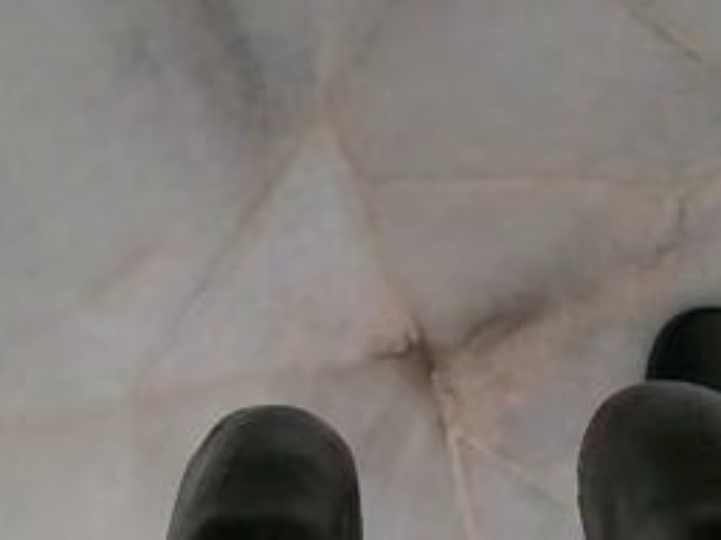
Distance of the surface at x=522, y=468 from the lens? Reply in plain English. It's about 62.8 centimetres away.
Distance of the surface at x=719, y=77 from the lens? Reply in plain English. It's about 62.0 centimetres away.
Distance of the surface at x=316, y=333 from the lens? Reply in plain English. It's about 64.4 centimetres away.
